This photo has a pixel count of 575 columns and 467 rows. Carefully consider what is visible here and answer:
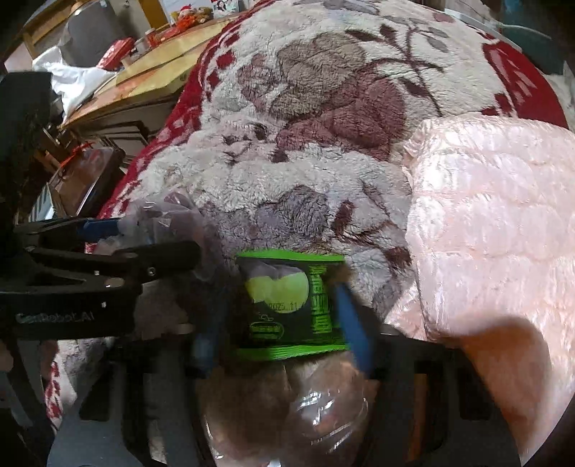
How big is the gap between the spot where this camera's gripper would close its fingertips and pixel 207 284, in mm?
51

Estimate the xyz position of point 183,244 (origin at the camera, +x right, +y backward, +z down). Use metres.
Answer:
(-0.055, -0.113, 0.005)

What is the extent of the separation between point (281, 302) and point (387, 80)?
179 millimetres

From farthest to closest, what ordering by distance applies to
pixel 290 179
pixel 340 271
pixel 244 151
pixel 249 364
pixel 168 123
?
pixel 168 123
pixel 244 151
pixel 290 179
pixel 340 271
pixel 249 364

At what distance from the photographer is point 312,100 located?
0.171 m

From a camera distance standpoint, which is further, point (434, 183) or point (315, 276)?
point (315, 276)

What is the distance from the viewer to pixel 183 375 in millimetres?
57

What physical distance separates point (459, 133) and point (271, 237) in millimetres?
133

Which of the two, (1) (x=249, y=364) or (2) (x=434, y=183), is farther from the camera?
(1) (x=249, y=364)

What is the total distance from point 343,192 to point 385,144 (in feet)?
0.216

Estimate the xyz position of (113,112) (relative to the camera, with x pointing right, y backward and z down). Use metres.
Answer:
(-0.493, -0.421, -0.356)

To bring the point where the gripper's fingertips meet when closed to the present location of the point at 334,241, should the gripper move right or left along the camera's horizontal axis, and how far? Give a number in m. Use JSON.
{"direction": "right", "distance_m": 0.030}

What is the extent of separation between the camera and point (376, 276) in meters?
0.125

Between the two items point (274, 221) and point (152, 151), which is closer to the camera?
point (274, 221)

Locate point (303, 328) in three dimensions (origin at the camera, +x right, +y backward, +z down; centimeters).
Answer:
(0.9, -9.9, 4.4)

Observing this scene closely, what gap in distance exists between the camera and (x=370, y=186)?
0.161 meters

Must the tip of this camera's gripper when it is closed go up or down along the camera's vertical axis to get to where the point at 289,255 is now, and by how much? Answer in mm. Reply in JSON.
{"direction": "up", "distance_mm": 26}

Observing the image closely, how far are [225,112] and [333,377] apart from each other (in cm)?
25.8

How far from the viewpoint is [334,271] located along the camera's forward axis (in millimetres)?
122

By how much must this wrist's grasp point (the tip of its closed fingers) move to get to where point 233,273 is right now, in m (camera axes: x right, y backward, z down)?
(-0.033, -0.004, -0.013)

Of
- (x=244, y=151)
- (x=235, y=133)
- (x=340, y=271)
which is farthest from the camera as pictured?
(x=235, y=133)

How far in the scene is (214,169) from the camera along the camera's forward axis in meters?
0.165

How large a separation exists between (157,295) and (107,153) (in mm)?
250

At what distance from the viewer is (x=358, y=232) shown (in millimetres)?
131

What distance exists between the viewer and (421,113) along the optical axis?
129mm

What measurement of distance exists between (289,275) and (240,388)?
2.73 inches

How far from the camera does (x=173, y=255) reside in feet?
0.338
